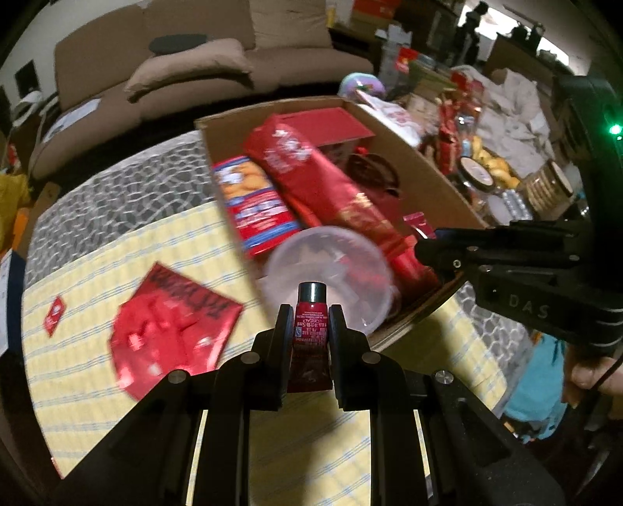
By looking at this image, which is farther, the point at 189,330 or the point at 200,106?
the point at 200,106

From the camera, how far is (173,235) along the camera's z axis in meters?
0.334

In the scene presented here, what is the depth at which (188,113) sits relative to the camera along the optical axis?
0.780 metres

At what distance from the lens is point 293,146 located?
0.282m

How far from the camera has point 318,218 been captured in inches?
11.73

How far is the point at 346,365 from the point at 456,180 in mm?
497

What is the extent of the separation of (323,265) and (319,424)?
0.189 metres

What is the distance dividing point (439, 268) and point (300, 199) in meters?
0.203

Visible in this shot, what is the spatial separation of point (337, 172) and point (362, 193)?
39mm

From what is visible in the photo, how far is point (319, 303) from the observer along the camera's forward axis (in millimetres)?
118

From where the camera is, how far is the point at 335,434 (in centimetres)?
22.2

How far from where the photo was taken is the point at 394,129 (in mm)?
426

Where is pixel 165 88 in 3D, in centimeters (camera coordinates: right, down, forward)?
(-56.5, -63.7, 65.4)

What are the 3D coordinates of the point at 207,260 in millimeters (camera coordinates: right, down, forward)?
(-145, 13, 322)

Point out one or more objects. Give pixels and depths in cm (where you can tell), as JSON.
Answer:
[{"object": "cardboard box", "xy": [436, 171], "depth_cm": 26.9}, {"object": "crumpled red foil bag", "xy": [171, 331], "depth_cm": 23.9}, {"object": "small red sachet", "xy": [55, 315]}, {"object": "dark cap", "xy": [313, 292], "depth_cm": 12.1}, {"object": "yellow checked tablecloth", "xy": [78, 389]}]

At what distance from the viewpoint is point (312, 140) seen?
0.300 meters

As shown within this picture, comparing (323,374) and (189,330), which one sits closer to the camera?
(323,374)

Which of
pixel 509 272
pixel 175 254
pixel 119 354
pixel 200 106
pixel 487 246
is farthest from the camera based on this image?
pixel 200 106
